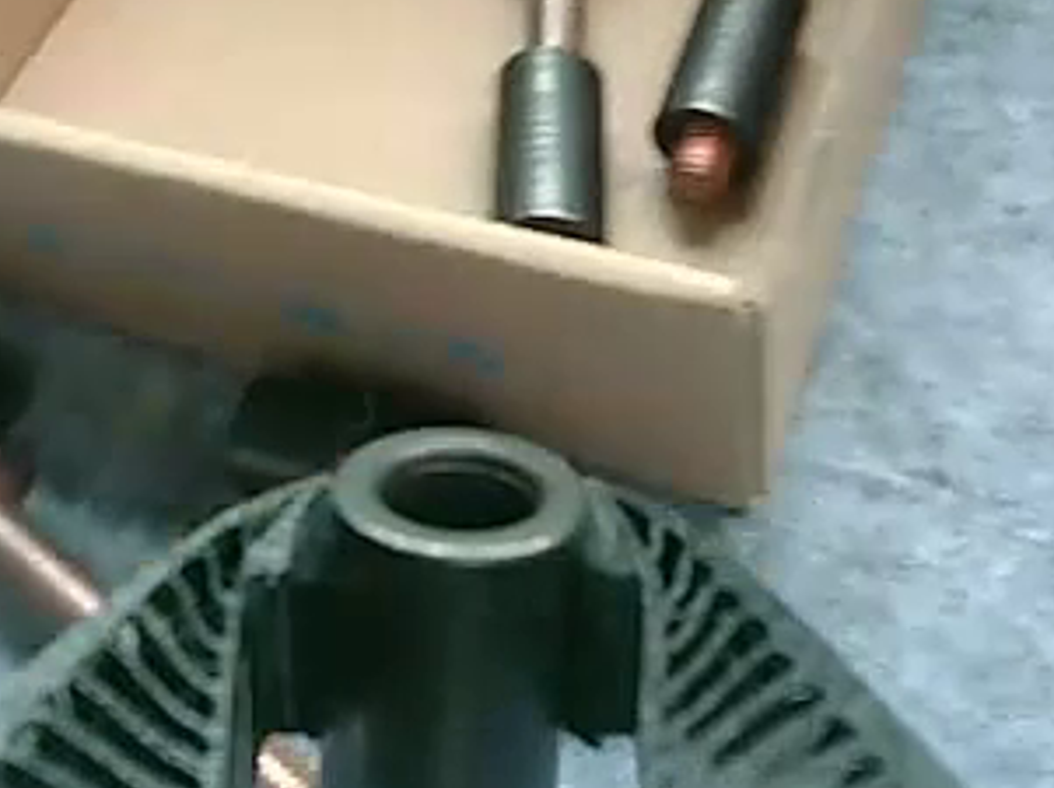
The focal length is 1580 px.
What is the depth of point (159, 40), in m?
0.285
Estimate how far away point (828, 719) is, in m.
0.095
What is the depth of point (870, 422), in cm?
22.3
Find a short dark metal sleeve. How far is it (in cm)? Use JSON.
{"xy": [548, 85], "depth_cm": 24.3}
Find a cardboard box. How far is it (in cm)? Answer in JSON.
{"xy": [134, 47], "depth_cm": 28.5}
